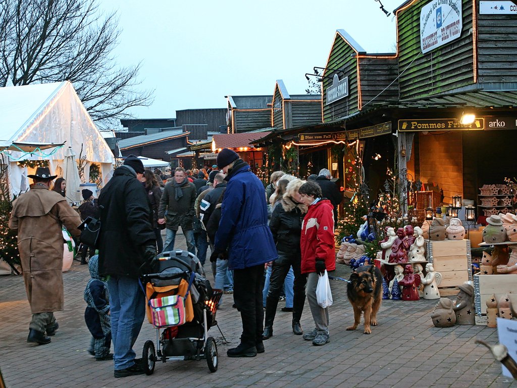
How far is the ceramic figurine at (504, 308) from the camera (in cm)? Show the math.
Opposite edges: (502, 294), (506, 318)
True span ≈ 26.1 cm
Apparent span = √((506 − 502)² + (318 − 294)²) = 24 px
Focal length ≈ 580 px
Distance from the camera = focal length × true span / apparent span = 580 × 26.1 / 24 = 630.8 cm
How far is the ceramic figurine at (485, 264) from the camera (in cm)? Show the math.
Opposite edges: (486, 251), (486, 274)
True span ≈ 30.8 cm
Apparent span = 274 − 251 = 23 px
Distance from the camera = focal length × true span / apparent span = 580 × 30.8 / 23 = 776.7 cm
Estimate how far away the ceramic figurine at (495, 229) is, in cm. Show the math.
Opposite edges: (493, 214), (493, 244)
True span ≈ 36.8 cm
Apparent span = 244 − 214 = 30 px
Distance from the camera = focal length × true span / apparent span = 580 × 36.8 / 30 = 711.5 cm
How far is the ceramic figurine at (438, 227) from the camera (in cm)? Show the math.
Opposite edges: (437, 217), (437, 240)
True span ≈ 32.9 cm
Apparent span = 240 − 217 = 23 px
Distance from the camera = focal length × true span / apparent span = 580 × 32.9 / 23 = 829.7 cm
